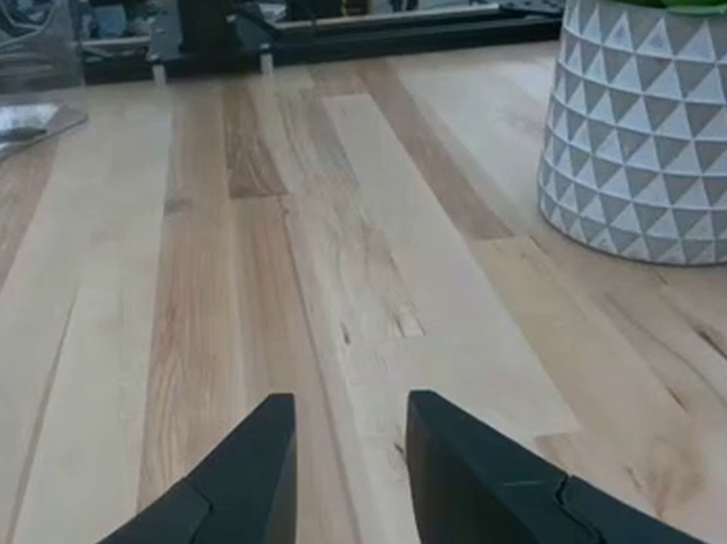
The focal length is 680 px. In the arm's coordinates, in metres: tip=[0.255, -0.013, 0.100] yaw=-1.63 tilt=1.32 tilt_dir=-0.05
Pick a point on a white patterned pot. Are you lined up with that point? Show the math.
White patterned pot: pixel (692, 97)
Going straight down, the gripper lands: below the picture
Offset right in the picture: about 0.171 m
Offset up in the picture: about 0.226 m
Picture right, in the arm's axes = (cos(yaw), sin(yaw)) = (cos(-1.63), sin(-1.63)) = (-0.059, -0.998)
Picture up, in the arm's axes = (-sin(yaw), cos(yaw)) = (0.998, -0.059)
Move = offset right * picture right + offset up * picture up = 0.171 * (-0.059, -0.998) + 0.226 * (0.998, -0.059) = (0.215, -0.184) m
Target = tip + move = (0.255, -0.013) + (0.215, -0.184) = (0.470, -0.197) m
Distance to move = sqrt(0.215^2 + (-0.184)^2) = 0.283 m
Lined up (within 0.02 m)? 0.283 >= 0.02, so no
